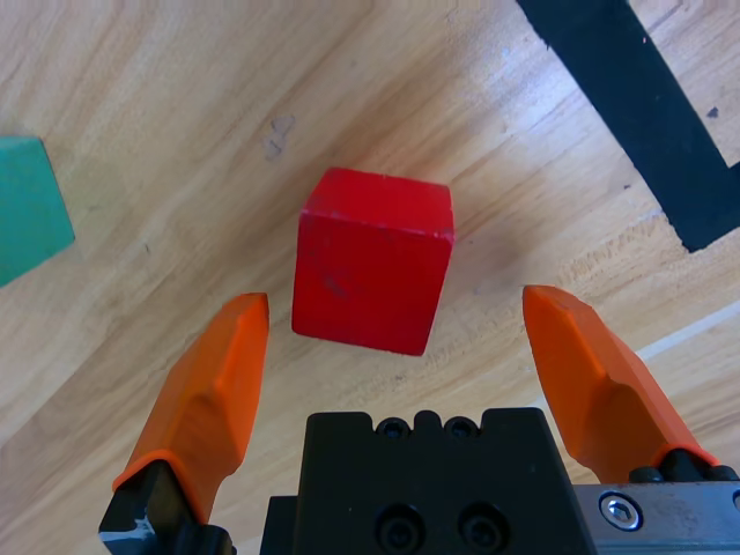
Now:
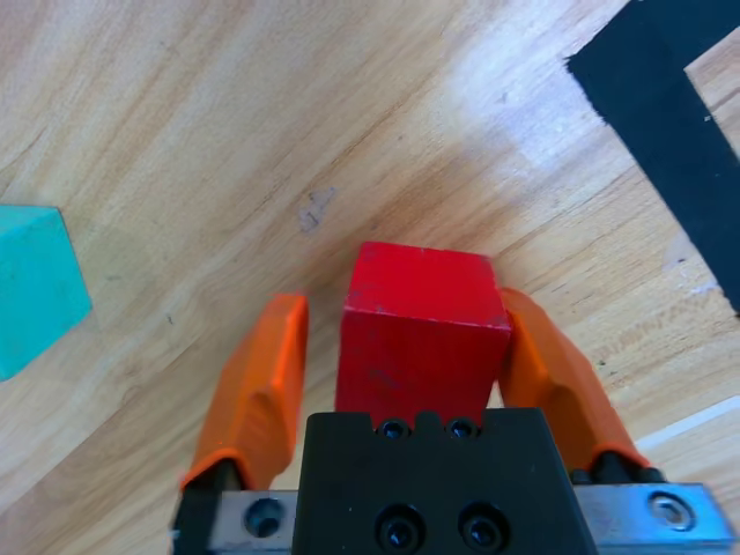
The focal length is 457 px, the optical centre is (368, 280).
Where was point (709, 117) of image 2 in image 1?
[647, 39]
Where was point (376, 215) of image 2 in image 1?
[334, 142]
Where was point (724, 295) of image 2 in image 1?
[669, 223]
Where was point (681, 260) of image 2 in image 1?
[626, 187]
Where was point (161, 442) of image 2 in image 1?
[144, 374]
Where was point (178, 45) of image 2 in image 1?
out of view
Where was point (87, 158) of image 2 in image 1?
[64, 88]
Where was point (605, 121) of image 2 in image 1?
[546, 45]
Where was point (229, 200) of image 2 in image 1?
[197, 129]
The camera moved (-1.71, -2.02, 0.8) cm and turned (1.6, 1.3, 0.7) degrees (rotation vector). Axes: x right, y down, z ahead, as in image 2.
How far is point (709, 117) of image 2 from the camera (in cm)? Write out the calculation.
Match in image 1: (647, 39)
Lens distortion: small
Corrected for the turn = (647, 39) rotated by (-1.6, -1.3, -0.7) degrees = (626, 55)
Disparity in x = 626 - 709 = -83 px
Pixels from centre = 626 - 368 = 258 px
Depth = (focal length * move right - pixels from centre * move ahead) / disparity = (457 * (-1.71) - 258 * 0.8) / (-83) = (-781.47 - 206.4) / (-83) = -987.87 / (-83) = 11.9 cm
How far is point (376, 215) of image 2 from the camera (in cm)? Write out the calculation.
Match in image 1: (334, 142)
Lens distortion: small
Corrected for the turn = (334, 142) rotated by (-1.6, -1.3, -0.7) degrees = (322, 156)
Disparity in y = 156 - 215 = -59 px
Pixels from centre = 156 - 280 = -124 px
Depth = (focal length * move down - pixels from centre * move ahead) / disparity = (457 * (-2.02) - (-124) * 0.8) / (-59) = (-923.14 - (-99.2)) / (-59) = -823.94 / (-59) = 14.0 cm
